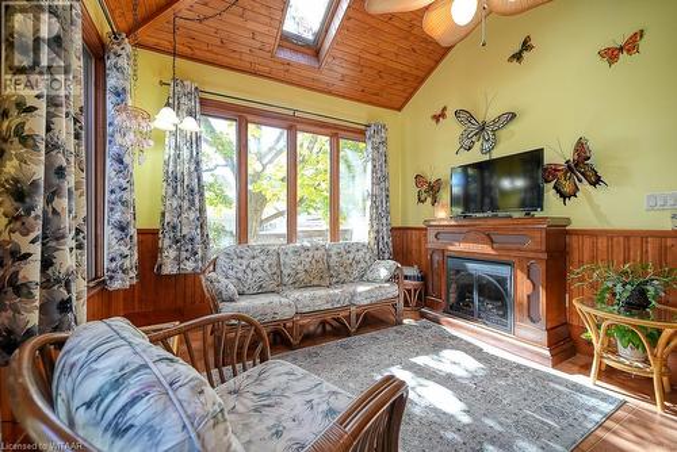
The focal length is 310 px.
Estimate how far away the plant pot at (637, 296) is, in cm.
204.3
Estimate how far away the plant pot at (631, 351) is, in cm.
209.2
